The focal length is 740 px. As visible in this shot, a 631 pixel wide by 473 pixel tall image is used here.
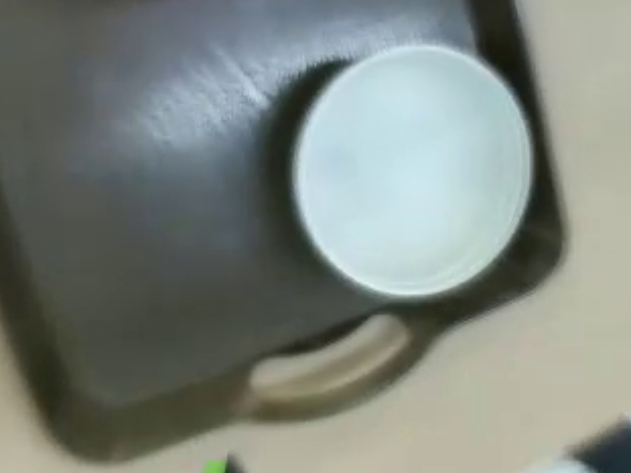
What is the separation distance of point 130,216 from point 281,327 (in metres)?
0.096

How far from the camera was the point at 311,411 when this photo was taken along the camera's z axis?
371 millimetres

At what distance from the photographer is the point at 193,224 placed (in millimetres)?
356

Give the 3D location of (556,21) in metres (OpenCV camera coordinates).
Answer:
(0.144, -0.129, 0.413)

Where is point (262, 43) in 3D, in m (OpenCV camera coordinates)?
(-0.027, -0.092, 0.347)

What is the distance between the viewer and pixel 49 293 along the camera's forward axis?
13.38 inches

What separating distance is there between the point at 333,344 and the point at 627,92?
0.806 feet

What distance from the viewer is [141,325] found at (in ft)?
1.176

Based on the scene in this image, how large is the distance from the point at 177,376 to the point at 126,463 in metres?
0.057

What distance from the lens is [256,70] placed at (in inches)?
13.72

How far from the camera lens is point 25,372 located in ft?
1.067

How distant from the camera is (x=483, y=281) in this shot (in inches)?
15.54

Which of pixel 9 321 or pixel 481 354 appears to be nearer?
pixel 9 321

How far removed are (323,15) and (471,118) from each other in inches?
3.55

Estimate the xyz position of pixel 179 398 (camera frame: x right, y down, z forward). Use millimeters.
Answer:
(-70, 82, 364)

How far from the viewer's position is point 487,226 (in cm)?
36.0

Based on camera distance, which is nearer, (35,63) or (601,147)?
(35,63)

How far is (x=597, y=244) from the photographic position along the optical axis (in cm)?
45.2

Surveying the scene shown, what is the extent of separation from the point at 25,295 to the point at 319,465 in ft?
0.632

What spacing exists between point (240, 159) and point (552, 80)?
0.652 feet
